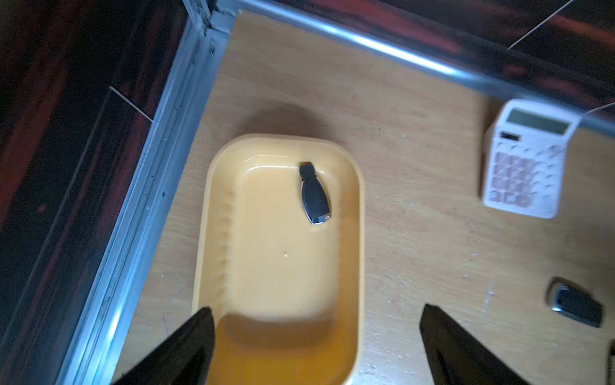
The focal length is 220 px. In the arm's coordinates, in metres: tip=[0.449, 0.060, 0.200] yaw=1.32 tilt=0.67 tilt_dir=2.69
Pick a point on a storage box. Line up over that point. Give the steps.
Storage box: pixel (282, 280)
Going straight down, the gripper lands at: (292, 265)
Gap right in the picture ~ -0.011 m
Gap up in the picture ~ -0.018 m
Picture right, in the arm's axes = (cos(yaw), sin(yaw)) = (cos(1.32), sin(1.32)) = (0.248, 0.969)
Picture up, in the arm's axes = (-sin(yaw), cos(yaw)) = (-0.969, 0.248)
Move = gap right * picture right + gap up * picture up = -0.011 * (0.248, 0.969) + (-0.018) * (-0.969, 0.248) = (0.015, -0.015) m
New position = tip + move = (0.449, 0.060) + (0.015, -0.015) = (0.464, 0.045) m
Length of the move = sqrt(0.015**2 + (-0.015)**2) = 0.021 m
Lined up before moving (within 0.02 m)? 0.021 >= 0.02, so no
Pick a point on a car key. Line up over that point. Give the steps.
Car key: pixel (313, 194)
Going straight down, the gripper lands at: (292, 265)
Gap right in the picture ~ 0.026 m
Gap up in the picture ~ 0.084 m
Picture right, in the arm's axes = (cos(yaw), sin(yaw)) = (cos(1.32), sin(1.32)) = (0.248, 0.969)
Picture up, in the arm's axes = (-sin(yaw), cos(yaw)) = (-0.969, 0.248)
Move = gap right * picture right + gap up * picture up = 0.026 * (0.248, 0.969) + 0.084 * (-0.969, 0.248) = (-0.075, 0.046) m
New position = tip + move = (0.449, 0.060) + (-0.075, 0.046) = (0.374, 0.106) m
Length of the move = sqrt((-0.075)**2 + 0.046**2) = 0.088 m
Lined up before moving (within 0.02 m)? 0.088 >= 0.02, so no
